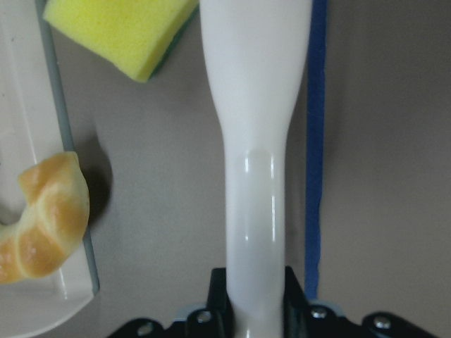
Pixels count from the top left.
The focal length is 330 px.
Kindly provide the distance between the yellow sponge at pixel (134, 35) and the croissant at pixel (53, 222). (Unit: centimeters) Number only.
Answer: 10.4
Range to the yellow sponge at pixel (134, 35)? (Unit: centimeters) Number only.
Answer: 15.7
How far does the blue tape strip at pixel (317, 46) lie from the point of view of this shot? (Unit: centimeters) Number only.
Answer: 17.9
